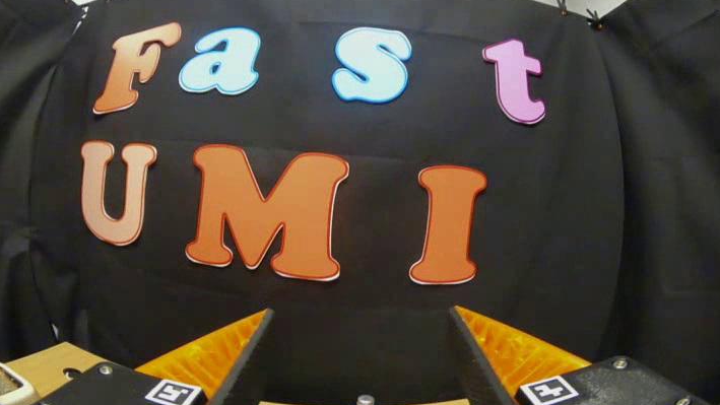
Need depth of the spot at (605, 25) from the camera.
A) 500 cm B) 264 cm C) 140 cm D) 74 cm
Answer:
D)
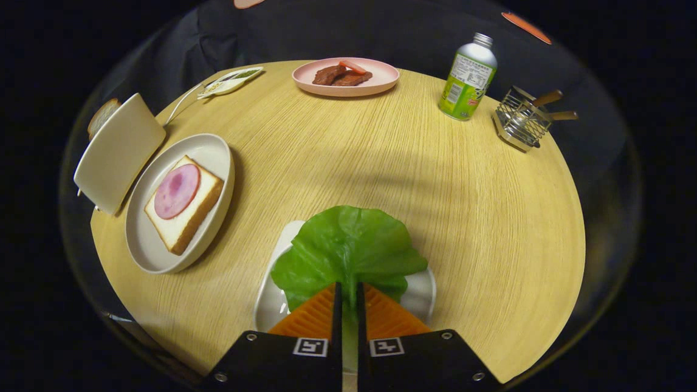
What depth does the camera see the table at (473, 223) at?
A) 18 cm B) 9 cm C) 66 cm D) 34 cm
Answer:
A)
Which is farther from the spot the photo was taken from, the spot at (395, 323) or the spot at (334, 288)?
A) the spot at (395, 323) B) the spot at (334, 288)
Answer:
B)
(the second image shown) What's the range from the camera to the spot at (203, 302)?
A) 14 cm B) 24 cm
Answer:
A)
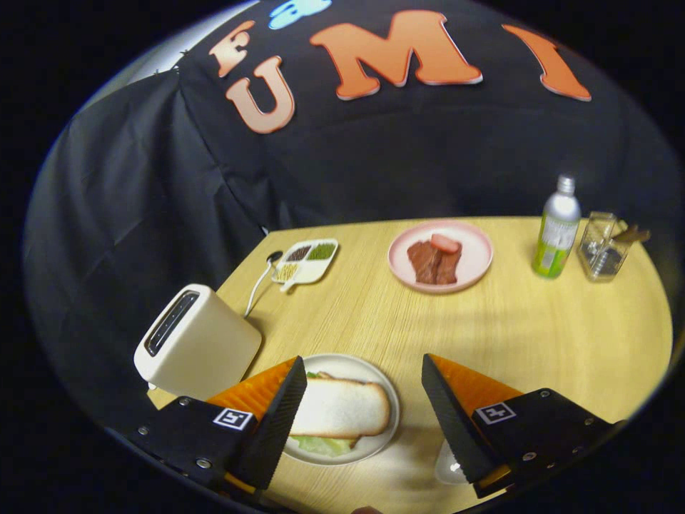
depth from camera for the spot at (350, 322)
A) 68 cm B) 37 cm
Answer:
B)
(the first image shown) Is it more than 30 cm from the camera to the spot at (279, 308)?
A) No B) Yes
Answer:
B)
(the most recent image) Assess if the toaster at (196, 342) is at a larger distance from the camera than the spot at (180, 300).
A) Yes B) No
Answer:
B)
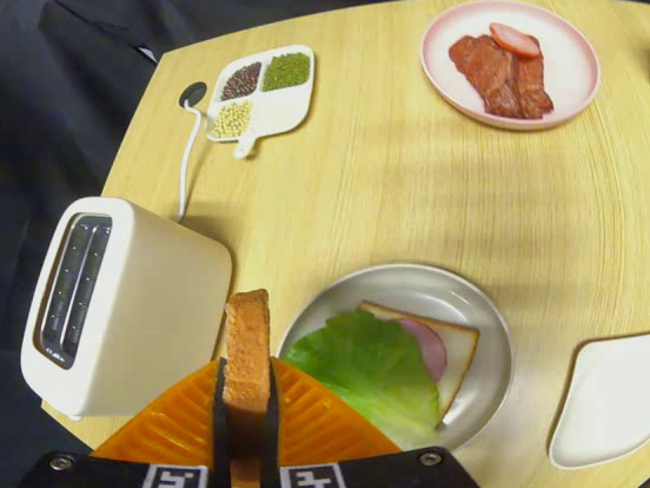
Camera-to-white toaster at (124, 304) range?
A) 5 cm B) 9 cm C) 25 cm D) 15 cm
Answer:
C)
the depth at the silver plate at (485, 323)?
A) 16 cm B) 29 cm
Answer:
B)
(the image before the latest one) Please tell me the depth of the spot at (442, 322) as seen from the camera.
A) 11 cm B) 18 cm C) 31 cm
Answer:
C)
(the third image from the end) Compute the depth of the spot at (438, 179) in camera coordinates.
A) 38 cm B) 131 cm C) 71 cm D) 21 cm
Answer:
D)
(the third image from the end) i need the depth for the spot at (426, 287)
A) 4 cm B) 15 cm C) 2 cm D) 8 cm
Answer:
B)
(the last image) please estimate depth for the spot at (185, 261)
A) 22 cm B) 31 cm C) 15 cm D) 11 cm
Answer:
B)
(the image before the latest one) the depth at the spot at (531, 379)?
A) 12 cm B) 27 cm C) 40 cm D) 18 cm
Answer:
D)
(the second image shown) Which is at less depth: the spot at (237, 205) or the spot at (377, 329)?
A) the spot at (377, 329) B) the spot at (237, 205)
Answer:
A)
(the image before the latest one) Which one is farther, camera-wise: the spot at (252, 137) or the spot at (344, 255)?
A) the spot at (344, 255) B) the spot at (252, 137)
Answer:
B)
